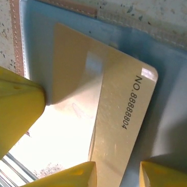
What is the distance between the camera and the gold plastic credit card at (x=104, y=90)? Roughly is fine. I'd say 9 cm.
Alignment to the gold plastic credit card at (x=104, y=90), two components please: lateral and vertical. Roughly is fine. 1 cm left and 4 cm up, then it's aligned.
